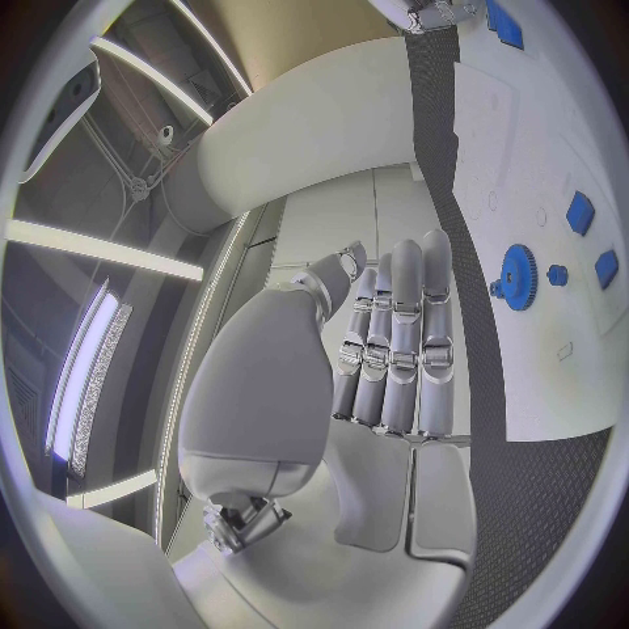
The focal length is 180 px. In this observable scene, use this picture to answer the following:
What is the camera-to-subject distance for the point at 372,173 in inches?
55.94

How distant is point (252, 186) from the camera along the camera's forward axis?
1.26 m

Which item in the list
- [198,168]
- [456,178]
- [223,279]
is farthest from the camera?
[223,279]

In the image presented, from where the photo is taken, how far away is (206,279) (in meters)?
1.45

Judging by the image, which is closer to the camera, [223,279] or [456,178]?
[456,178]

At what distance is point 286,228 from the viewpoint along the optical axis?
1570 mm

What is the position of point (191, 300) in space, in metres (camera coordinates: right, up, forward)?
(-1.183, 0.122, 1.430)

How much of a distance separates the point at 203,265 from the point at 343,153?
1497 mm

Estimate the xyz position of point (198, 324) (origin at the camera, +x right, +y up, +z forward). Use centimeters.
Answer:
(-110.4, -5.5, 143.5)

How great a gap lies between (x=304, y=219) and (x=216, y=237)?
949 millimetres

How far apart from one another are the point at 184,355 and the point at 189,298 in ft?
1.53

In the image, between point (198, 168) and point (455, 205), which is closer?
point (455, 205)

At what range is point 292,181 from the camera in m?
1.21

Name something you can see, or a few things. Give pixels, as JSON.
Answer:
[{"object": "gear", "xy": [520, 275]}]

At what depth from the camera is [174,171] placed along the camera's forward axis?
1211 millimetres

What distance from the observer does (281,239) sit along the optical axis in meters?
1.55

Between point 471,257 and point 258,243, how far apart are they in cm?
189.4

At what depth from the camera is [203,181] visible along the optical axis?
1230 millimetres
